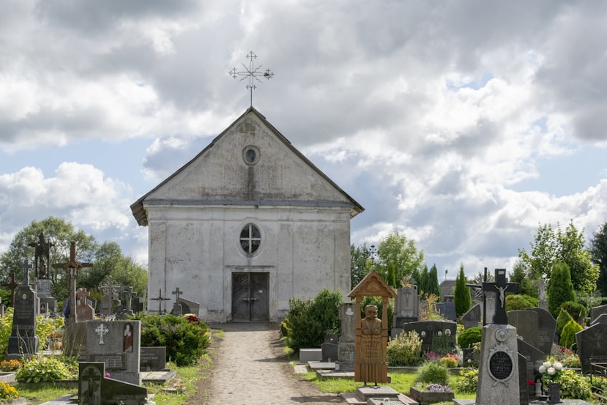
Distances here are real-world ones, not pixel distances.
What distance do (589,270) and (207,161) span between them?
27904mm

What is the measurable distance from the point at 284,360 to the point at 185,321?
132 inches

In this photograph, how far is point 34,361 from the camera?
1588cm

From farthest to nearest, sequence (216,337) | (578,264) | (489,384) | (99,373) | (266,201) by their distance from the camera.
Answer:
(578,264) > (266,201) > (216,337) > (99,373) > (489,384)

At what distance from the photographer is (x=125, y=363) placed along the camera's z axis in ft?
47.5

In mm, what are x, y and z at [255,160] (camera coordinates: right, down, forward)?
(-2404, -2073, 36692)

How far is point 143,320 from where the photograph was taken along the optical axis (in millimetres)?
20990

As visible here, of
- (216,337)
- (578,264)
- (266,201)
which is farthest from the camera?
(578,264)

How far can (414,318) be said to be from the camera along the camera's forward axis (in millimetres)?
25649

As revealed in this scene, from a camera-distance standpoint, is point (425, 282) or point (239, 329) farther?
point (425, 282)

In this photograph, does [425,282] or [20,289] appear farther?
[425,282]

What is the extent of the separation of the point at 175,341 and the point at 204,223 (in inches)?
624

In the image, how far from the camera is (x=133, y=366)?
14498mm

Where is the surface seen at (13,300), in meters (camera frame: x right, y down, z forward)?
(-7.72, 2.61, 19.52)

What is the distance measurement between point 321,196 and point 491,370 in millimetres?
27793

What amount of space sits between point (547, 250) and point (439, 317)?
23595 mm

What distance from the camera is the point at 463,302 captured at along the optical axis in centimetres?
4244

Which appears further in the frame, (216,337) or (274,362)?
(216,337)

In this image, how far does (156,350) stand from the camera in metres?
18.3

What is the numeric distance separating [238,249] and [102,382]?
2393 centimetres

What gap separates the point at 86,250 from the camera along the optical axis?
77.5 m

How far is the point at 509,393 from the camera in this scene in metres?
9.26

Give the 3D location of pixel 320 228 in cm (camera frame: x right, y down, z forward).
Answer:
(84, 128, 3661)
